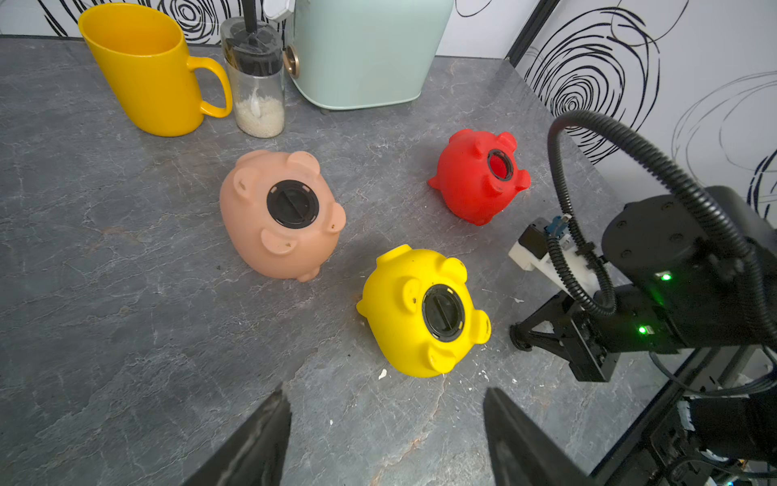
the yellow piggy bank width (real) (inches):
3.7
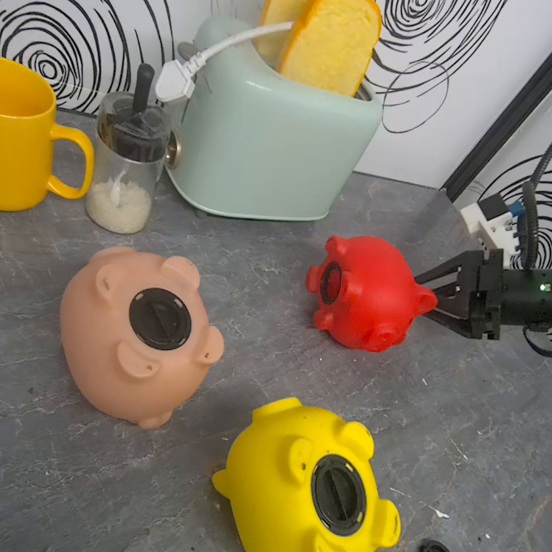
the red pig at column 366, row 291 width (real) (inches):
4.5
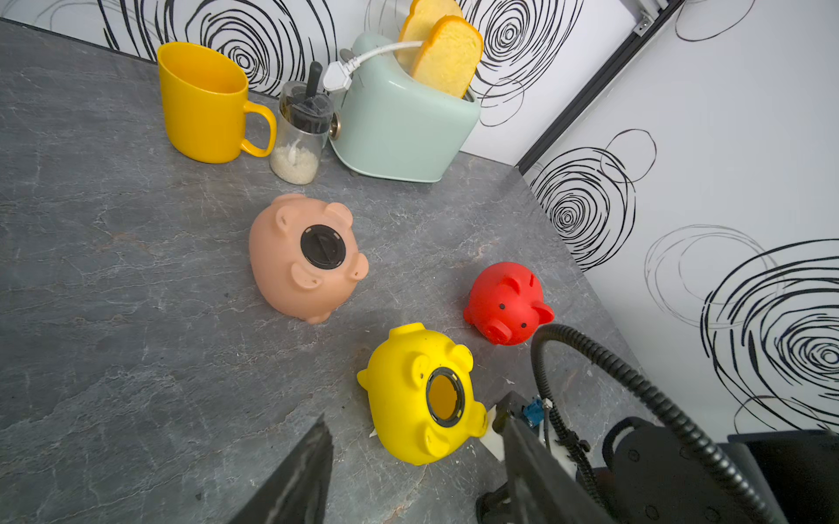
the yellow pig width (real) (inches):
3.8
